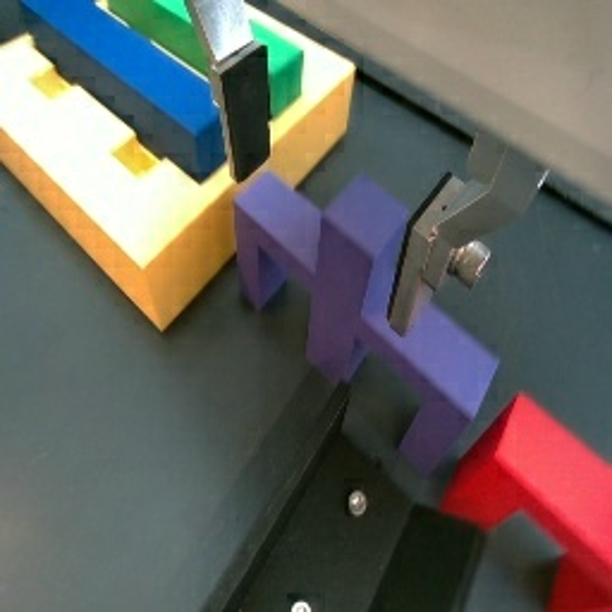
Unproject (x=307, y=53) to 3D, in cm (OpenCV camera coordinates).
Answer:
(0.7, -16.8, 32.9)

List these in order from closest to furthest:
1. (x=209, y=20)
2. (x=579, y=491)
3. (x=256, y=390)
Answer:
(x=209, y=20) < (x=579, y=491) < (x=256, y=390)

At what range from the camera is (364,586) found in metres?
0.19

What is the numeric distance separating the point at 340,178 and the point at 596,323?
0.726 feet

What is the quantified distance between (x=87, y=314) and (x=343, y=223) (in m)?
0.19

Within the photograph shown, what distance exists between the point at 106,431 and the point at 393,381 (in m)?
0.18

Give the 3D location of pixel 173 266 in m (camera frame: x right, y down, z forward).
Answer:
(-0.078, -0.018, 0.231)

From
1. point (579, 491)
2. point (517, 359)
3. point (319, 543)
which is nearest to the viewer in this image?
point (579, 491)

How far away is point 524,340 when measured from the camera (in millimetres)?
272

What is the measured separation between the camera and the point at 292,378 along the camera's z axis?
24.5 centimetres

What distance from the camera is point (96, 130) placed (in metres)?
0.26

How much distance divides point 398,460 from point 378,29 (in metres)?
0.19

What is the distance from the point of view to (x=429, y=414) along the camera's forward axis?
0.19 meters

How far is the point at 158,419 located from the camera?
22.6 centimetres

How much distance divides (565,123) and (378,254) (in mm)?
104

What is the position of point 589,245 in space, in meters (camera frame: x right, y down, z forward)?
(0.253, -0.040, 0.322)

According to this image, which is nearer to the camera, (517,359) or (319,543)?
(319,543)

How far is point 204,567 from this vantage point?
0.19m

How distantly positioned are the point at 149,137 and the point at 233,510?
0.641 ft

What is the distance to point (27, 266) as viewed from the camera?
0.27 metres

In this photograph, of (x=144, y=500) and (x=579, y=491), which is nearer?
(x=579, y=491)

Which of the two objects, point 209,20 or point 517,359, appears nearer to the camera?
point 209,20

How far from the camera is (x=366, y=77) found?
1.384 feet
